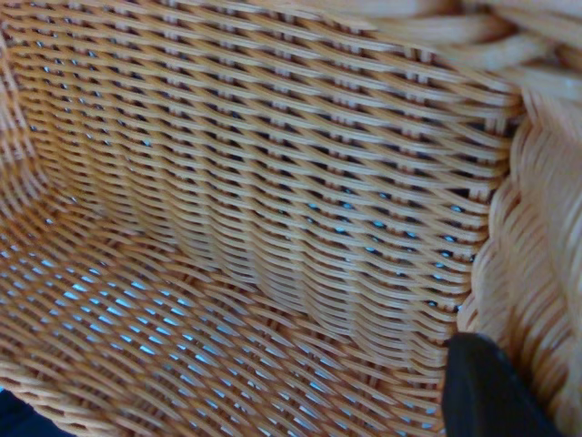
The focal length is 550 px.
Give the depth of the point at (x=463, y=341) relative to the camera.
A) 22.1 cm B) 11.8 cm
B

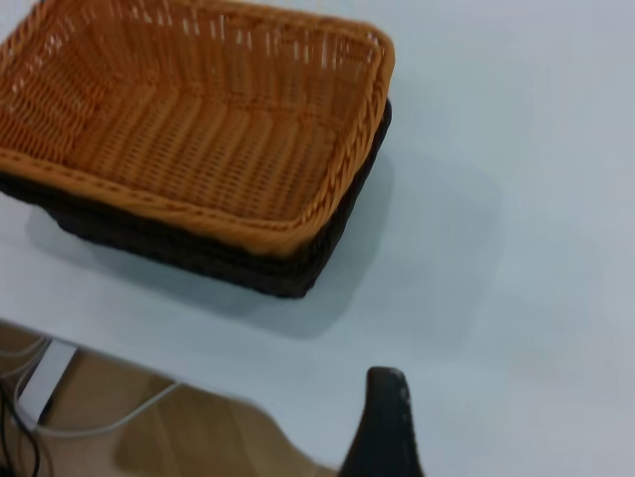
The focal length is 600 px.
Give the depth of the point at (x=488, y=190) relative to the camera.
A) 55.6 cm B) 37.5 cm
A

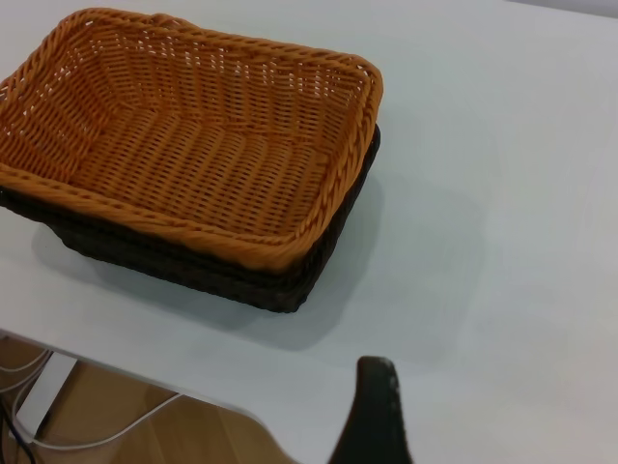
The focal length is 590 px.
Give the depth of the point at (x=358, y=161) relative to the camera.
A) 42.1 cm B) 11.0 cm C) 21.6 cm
A

